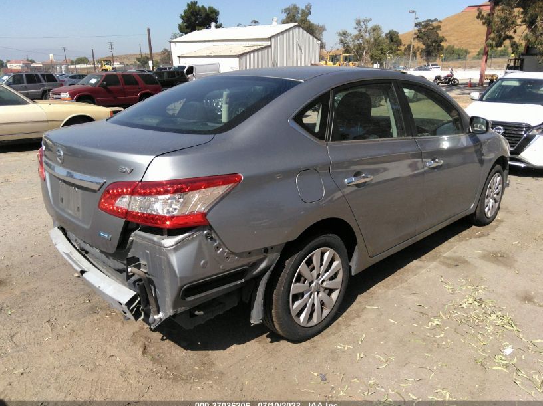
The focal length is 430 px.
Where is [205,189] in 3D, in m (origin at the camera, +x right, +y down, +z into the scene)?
(-0.34, -0.07, 2.21)

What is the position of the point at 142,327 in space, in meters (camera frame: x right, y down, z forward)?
(-0.95, 0.91, 3.13)

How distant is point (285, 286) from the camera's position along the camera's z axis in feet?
8.78

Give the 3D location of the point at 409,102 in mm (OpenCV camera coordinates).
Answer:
(1166, -849, 3613)

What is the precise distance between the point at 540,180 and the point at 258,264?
6980 mm

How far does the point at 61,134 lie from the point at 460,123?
3.60 metres

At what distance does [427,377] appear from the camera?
266 cm

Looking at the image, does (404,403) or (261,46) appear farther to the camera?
(261,46)

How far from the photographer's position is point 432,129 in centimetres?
388

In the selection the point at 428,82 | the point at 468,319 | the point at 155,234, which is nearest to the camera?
the point at 155,234

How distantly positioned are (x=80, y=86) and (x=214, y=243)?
16.8m

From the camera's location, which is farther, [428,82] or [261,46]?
[261,46]

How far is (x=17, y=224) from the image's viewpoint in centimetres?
501

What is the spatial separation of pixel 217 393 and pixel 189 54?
161 feet

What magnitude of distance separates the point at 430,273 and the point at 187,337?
232cm

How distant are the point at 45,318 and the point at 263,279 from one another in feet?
5.84

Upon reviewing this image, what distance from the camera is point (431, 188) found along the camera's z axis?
12.2 ft

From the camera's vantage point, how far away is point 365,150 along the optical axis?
3059 millimetres

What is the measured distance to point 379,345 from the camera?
2.96 meters

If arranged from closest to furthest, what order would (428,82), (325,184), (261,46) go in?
(325,184) → (428,82) → (261,46)

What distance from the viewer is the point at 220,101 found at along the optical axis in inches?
120

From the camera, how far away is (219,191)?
224 centimetres

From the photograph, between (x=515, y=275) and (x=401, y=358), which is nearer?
(x=401, y=358)
